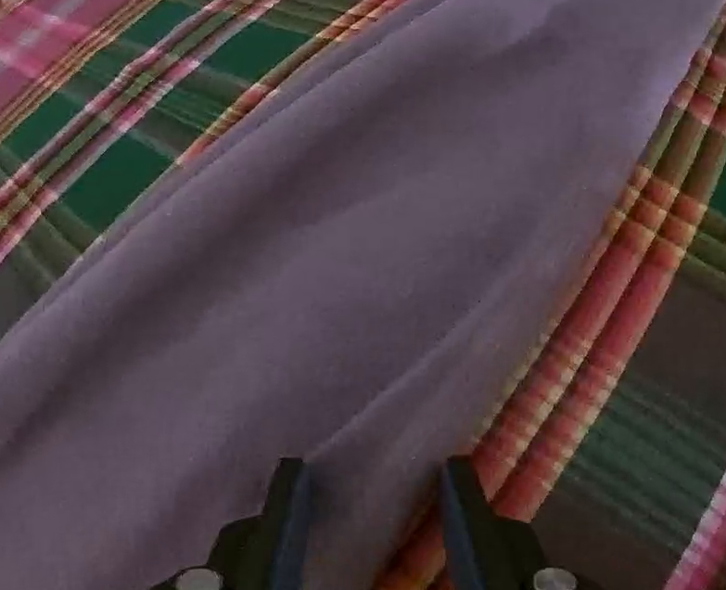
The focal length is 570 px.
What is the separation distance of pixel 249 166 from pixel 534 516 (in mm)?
116

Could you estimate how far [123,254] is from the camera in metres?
0.145

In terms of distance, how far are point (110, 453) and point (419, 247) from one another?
0.096 m

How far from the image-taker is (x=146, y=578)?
11.6 cm

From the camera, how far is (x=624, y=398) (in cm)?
12.7

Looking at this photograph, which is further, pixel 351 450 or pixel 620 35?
pixel 620 35

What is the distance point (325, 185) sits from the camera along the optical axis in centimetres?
15.9

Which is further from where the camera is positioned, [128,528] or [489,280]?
[489,280]

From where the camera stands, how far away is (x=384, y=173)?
161mm

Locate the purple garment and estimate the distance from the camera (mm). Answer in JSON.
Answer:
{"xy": [336, 228], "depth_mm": 154}

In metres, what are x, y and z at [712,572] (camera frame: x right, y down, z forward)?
(0.081, 0.064, 0.103)

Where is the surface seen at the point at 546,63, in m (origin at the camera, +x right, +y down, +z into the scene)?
(0.062, -0.080, 0.177)

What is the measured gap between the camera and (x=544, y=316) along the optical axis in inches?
5.50

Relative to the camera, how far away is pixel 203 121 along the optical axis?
199mm

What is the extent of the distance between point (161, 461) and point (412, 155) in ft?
0.355

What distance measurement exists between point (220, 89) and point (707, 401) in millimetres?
196

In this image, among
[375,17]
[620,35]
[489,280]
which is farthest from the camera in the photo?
[375,17]

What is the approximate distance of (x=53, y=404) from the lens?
133 mm
